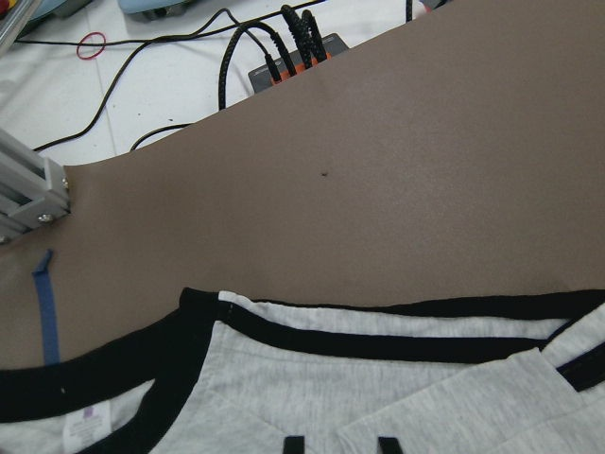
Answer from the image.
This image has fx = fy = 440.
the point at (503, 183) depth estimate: 9.1 inches
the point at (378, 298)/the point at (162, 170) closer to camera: The point at (378, 298)
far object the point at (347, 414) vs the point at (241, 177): The point at (241, 177)
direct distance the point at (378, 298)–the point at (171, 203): 5.5 inches
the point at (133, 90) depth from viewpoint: 18.7 inches
